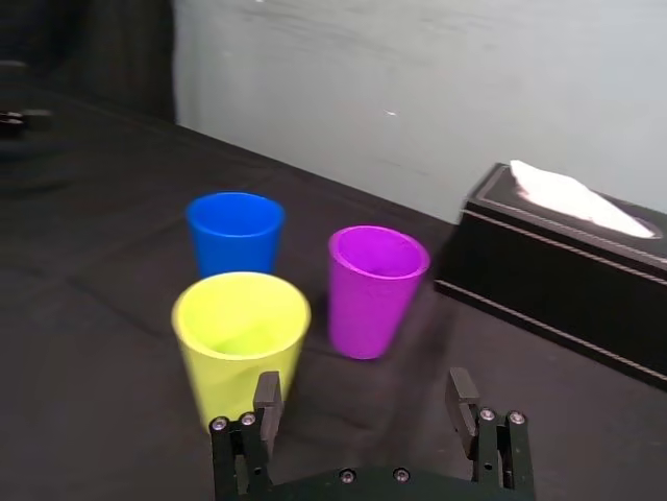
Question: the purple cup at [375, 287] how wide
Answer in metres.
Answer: 0.057

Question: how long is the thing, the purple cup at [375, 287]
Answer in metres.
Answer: 0.094

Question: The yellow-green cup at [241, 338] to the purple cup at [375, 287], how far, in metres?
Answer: 0.086

